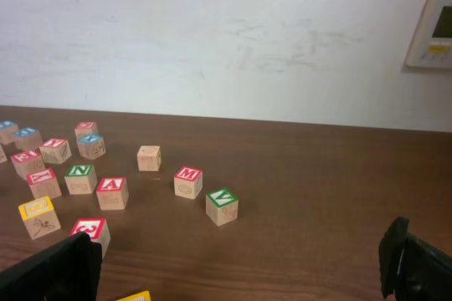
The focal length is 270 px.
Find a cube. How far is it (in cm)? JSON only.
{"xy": [38, 213], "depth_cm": 29.9}
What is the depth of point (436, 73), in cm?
57.2
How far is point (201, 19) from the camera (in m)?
0.539
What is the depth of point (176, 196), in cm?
38.1
